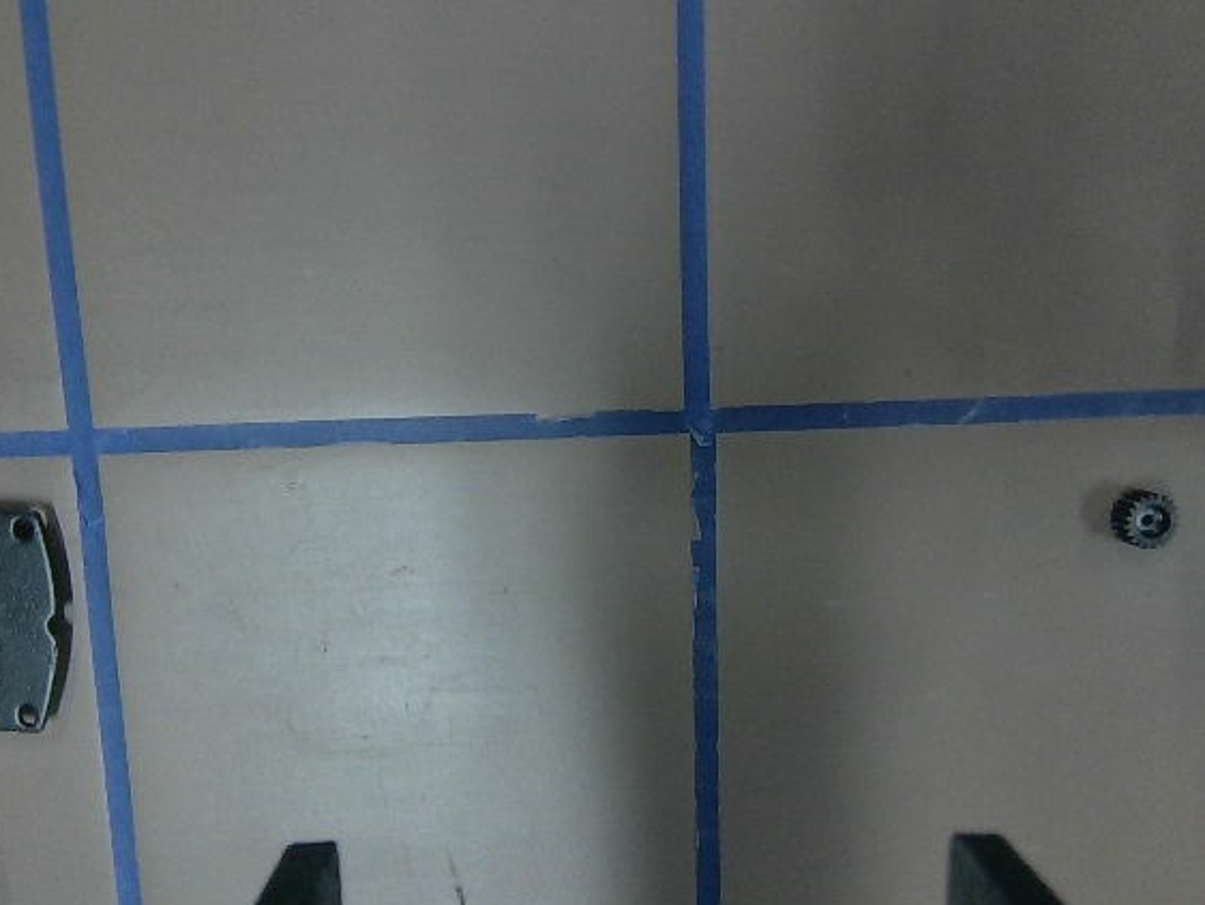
The gear is approximately twenty-five millimetres in width.
